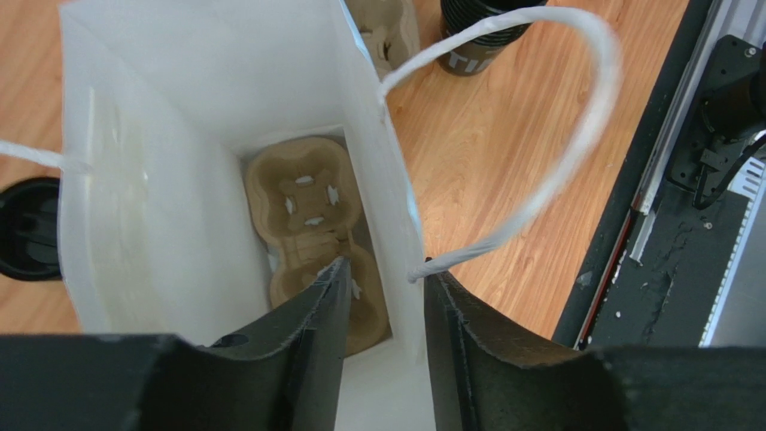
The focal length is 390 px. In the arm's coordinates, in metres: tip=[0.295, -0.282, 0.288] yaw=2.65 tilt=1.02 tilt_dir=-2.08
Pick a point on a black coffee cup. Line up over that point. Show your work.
Black coffee cup: at (467, 60)
Spot straight below the gripper: (378, 274)
Error right in the image ~ 0.086 m
Error up in the image ~ 0.216 m
Image right, in the arm's axes = (cos(yaw), sin(yaw)) = (cos(2.65), sin(2.65)) = (-0.882, 0.472)
Image up, in the arm's axes = (-sin(yaw), cos(yaw)) = (-0.472, -0.882)
Move = error right * image right + error up * image up = 0.086 * (-0.882, 0.472) + 0.216 * (-0.472, -0.882) = (-0.178, -0.150) m
Target = tip + move = (0.295, -0.282) + (-0.178, -0.150) = (0.117, -0.432) m
Distance to move = sqrt((-0.178)**2 + (-0.150)**2) = 0.233 m
Lined up before moving (within 0.02 m)? 0.233 >= 0.02, so no
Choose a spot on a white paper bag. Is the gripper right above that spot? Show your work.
White paper bag: at (206, 79)
Spot straight below the gripper: (378, 274)
Error right in the image ~ -0.112 m
Error up in the image ~ 0.117 m
Image right, in the arm's axes = (cos(yaw), sin(yaw)) = (cos(2.65), sin(2.65)) = (-0.882, 0.472)
Image up, in the arm's axes = (-sin(yaw), cos(yaw)) = (-0.472, -0.882)
Move = error right * image right + error up * image up = -0.112 * (-0.882, 0.472) + 0.117 * (-0.472, -0.882) = (0.044, -0.156) m
Target = tip + move = (0.295, -0.282) + (0.044, -0.156) = (0.339, -0.438) m
Distance to move = sqrt(0.044**2 + (-0.156)**2) = 0.162 m
Lined up (within 0.02 m)? 0.162 >= 0.02, so no
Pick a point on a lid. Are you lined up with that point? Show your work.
Lid: at (30, 196)
Spot straight below the gripper: (378, 274)
Error right in the image ~ -0.306 m
Error up in the image ~ 0.062 m
Image right, in the arm's axes = (cos(yaw), sin(yaw)) = (cos(2.65), sin(2.65)) = (-0.882, 0.472)
Image up, in the arm's axes = (-sin(yaw), cos(yaw)) = (-0.472, -0.882)
Move = error right * image right + error up * image up = -0.306 * (-0.882, 0.472) + 0.062 * (-0.472, -0.882) = (0.241, -0.199) m
Target = tip + move = (0.295, -0.282) + (0.241, -0.199) = (0.536, -0.481) m
Distance to move = sqrt(0.241**2 + (-0.199)**2) = 0.313 m
Lined up (within 0.02 m)? 0.313 >= 0.02, so no
